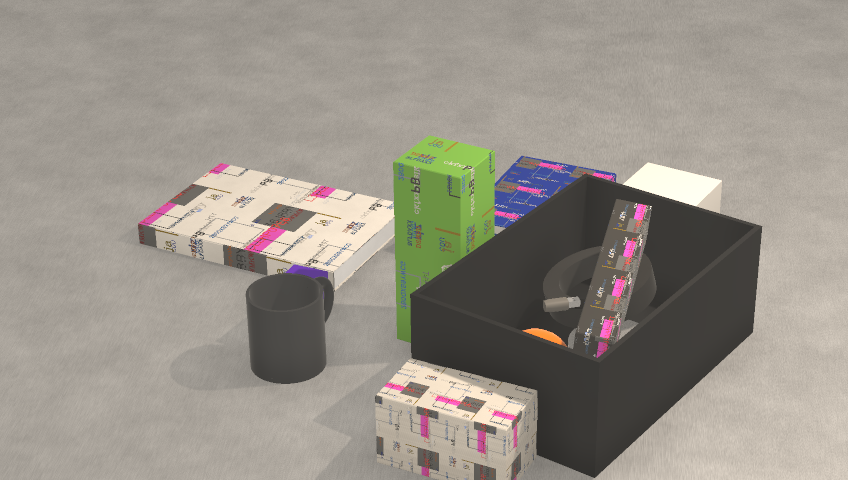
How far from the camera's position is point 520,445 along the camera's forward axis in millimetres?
1560

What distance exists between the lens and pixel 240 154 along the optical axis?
7.095 feet

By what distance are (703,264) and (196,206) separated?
0.57 meters

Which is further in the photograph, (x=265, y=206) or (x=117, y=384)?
(x=265, y=206)

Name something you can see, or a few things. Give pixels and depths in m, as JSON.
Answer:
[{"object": "plug", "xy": [560, 304], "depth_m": 1.706}, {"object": "book", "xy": [271, 224], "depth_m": 1.951}]

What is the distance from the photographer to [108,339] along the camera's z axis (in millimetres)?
1793

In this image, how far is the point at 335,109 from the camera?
227.5 centimetres

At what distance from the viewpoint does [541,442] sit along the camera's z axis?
160.0 cm

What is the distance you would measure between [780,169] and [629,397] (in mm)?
612

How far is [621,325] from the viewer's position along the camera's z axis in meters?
1.65

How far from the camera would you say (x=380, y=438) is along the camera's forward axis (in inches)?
62.49

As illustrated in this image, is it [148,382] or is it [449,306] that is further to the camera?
[148,382]

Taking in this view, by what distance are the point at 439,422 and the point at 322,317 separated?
0.22 meters

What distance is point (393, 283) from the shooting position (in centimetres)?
188.4

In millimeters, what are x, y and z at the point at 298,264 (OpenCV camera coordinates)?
(-131, 26, 1875)

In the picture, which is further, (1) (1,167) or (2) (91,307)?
(1) (1,167)

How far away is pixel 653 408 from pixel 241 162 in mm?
704

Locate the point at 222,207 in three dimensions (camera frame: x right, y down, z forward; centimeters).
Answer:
(-22.3, -3.6, 198.8)
